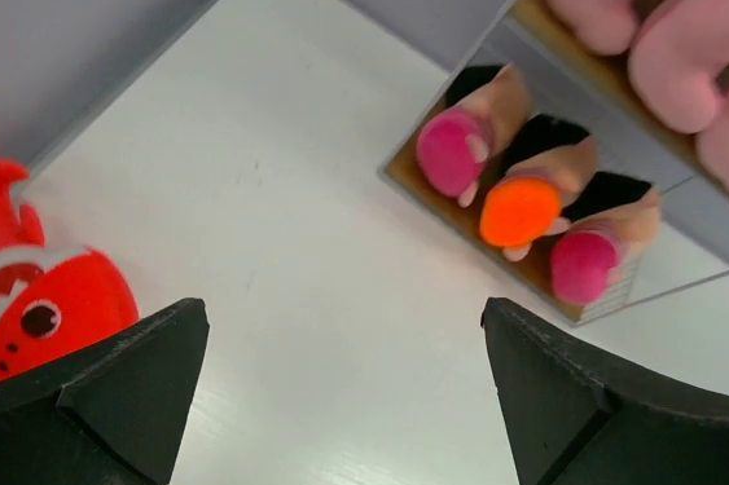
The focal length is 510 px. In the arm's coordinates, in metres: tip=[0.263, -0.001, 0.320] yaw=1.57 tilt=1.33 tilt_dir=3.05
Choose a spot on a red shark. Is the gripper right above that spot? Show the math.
Red shark: pixel (29, 304)
Where the gripper would land: (221, 421)
Error right in the picture ~ -0.138 m
Error up in the picture ~ 0.057 m
Picture right, in the arm's axes = (cos(yaw), sin(yaw)) = (cos(1.57), sin(1.57)) = (0.001, 1.000)
Picture up, in the arm's axes = (-sin(yaw), cos(yaw)) = (-1.000, 0.001)
Move = error right * picture right + error up * picture up = -0.138 * (0.001, 1.000) + 0.057 * (-1.000, 0.001) = (-0.057, -0.138) m
Target = tip + move = (0.263, -0.001) + (-0.057, -0.138) = (0.206, -0.139) m
Distance to move = sqrt((-0.057)**2 + (-0.138)**2) = 0.149 m
Lined up (within 0.02 m)? 0.149 >= 0.02, so no
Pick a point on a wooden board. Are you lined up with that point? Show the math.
Wooden board: pixel (607, 74)
Where the gripper would land: (221, 421)
Error right in the picture ~ 0.229 m
Error up in the picture ~ 0.231 m
Picture right, in the arm's axes = (cos(yaw), sin(yaw)) = (cos(1.57), sin(1.57)) = (0.001, 1.000)
Picture up, in the arm's axes = (-sin(yaw), cos(yaw)) = (-1.000, 0.001)
Move = error right * picture right + error up * picture up = 0.229 * (0.001, 1.000) + 0.231 * (-1.000, 0.001) = (-0.231, 0.229) m
Target = tip + move = (0.263, -0.001) + (-0.231, 0.229) = (0.032, 0.228) m
Distance to move = sqrt((-0.231)**2 + 0.229**2) = 0.325 m
Lined up (within 0.02 m)? 0.325 >= 0.02, so no
